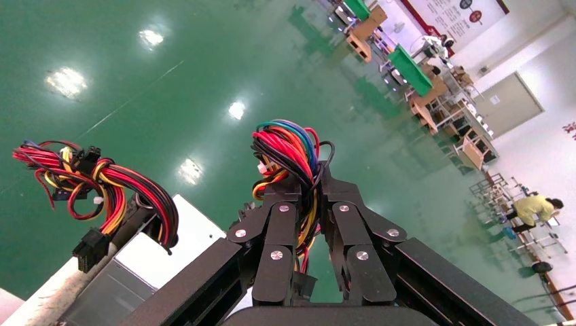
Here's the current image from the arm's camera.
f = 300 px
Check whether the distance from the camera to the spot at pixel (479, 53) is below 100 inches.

no

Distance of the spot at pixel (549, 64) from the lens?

about 514.1 centimetres

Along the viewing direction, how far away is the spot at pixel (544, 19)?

about 494.9 centimetres

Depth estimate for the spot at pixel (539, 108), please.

about 520.0 centimetres

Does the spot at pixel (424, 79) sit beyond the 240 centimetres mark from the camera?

yes

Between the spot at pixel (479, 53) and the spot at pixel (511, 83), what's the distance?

about 78.2 centimetres

